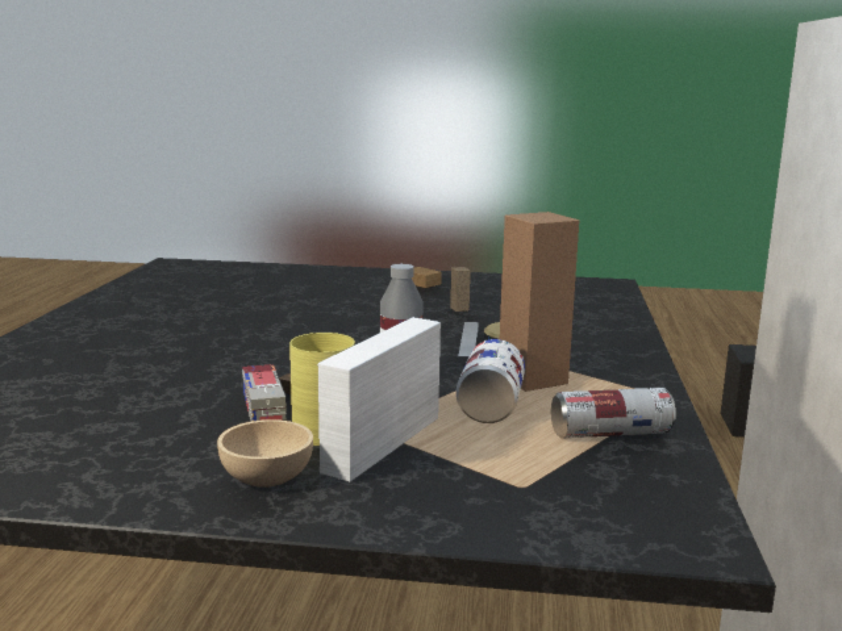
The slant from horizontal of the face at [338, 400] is 90°.
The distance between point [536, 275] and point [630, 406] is 21.3 centimetres.
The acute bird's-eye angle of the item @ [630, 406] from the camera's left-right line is 9°.
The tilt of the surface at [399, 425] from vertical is 0°.
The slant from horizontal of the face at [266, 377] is 0°.
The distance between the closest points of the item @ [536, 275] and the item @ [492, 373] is 1.1 centimetres.
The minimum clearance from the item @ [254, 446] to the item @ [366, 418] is 0.6 centimetres.
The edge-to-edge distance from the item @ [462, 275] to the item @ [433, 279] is 14.4 centimetres.
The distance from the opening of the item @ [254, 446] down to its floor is 3.9 centimetres.
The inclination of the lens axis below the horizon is 16°.
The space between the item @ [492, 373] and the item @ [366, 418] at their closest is 2.0 centimetres.
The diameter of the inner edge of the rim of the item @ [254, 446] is 8.8 centimetres.
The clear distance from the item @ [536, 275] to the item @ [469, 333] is 5.7 centimetres.
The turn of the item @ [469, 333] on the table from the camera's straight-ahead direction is 6°.
